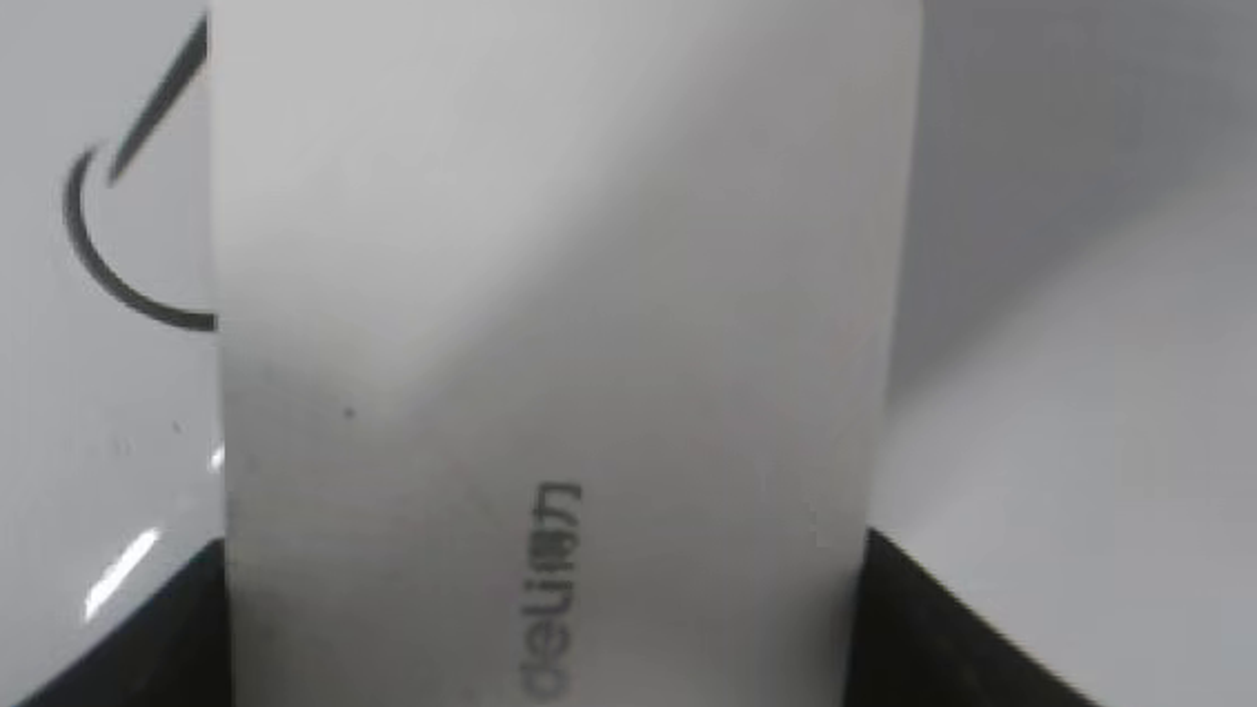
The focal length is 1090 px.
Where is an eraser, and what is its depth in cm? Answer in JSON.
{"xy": [546, 332], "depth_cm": 10.5}
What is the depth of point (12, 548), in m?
0.202
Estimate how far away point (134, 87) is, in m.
0.175
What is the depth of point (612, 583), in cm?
11.0
